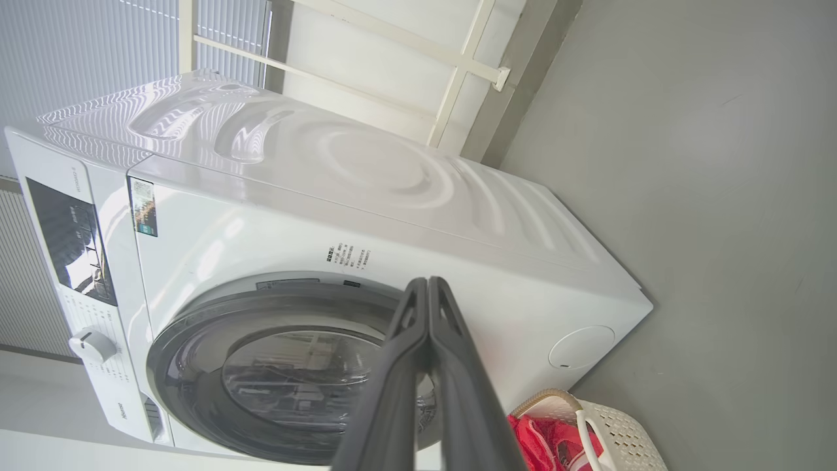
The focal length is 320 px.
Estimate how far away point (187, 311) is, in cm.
36.8
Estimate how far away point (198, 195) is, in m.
0.326
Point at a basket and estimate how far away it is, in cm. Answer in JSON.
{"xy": [632, 453], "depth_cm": 39.5}
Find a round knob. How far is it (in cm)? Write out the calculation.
Position in the image: (91, 345)
Endpoints: (78, 332), (106, 360)
Apparent size = sqrt((106 - 78)**2 + (360 - 332)**2) = 40 px
Physical size ~ 5.1 cm
Distance = focal length * physical size / apparent size = 320 * 5.1 / 40 = 40.8 cm
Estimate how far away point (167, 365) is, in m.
0.398
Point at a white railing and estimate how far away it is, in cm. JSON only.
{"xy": [458, 57], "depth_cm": 109.7}
